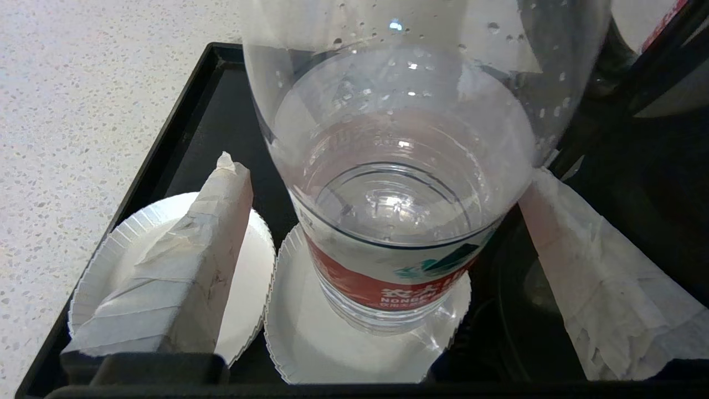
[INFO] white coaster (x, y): <310, 338>
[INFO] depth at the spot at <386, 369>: 149 millimeters
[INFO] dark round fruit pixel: no dark round fruit in view
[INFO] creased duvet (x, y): no creased duvet in this image
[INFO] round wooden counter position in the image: not visible
